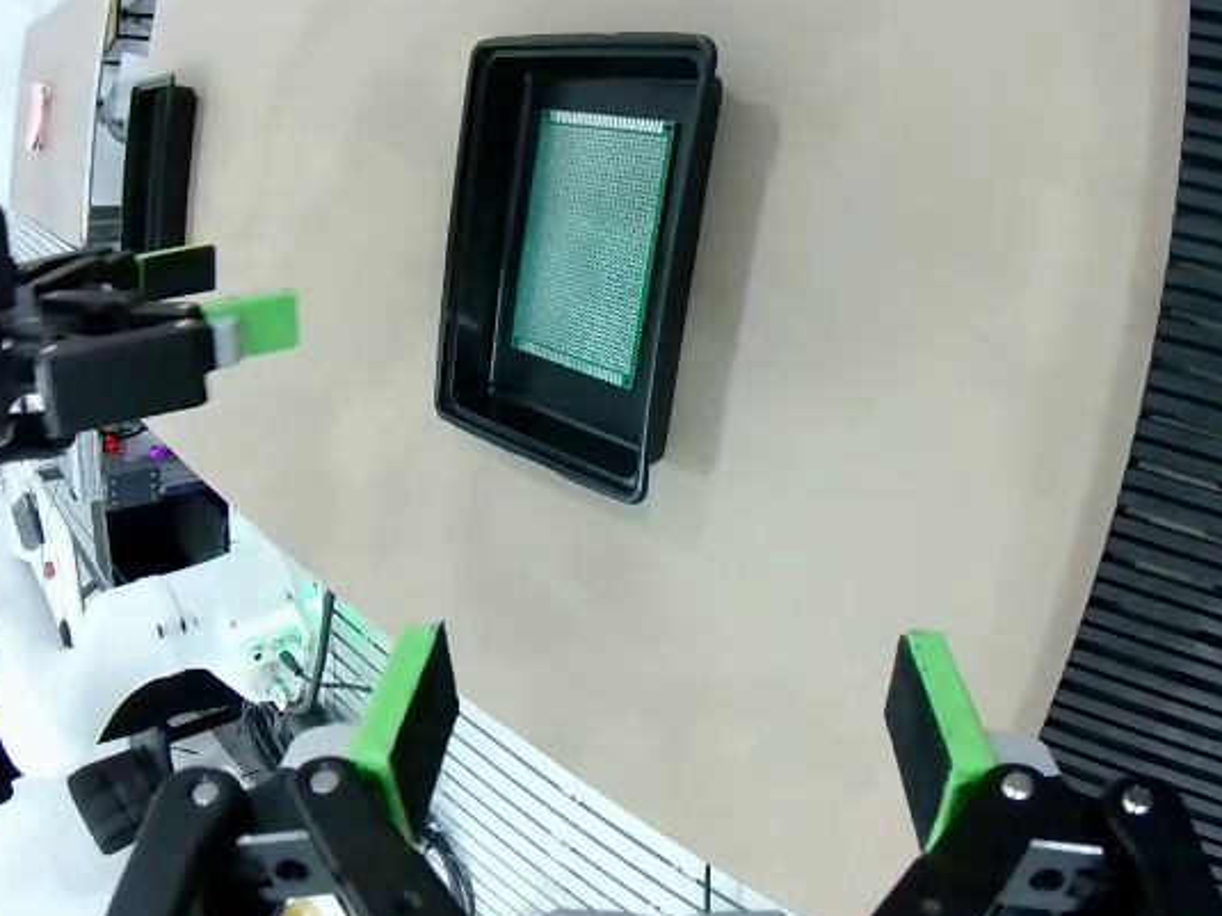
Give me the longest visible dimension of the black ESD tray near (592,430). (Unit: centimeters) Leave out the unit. 19.1
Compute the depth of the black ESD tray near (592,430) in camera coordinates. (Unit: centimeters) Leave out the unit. 38.2
